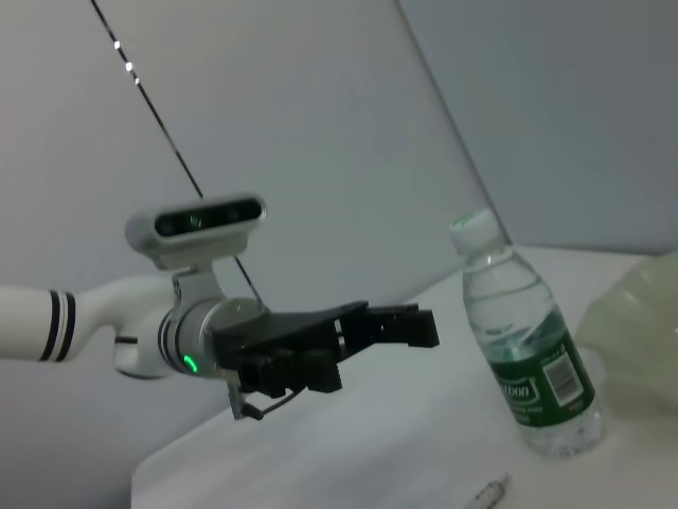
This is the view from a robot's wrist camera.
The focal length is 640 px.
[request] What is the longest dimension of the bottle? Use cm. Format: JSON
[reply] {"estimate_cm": 17.8}
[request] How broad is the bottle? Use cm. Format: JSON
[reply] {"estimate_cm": 5.7}
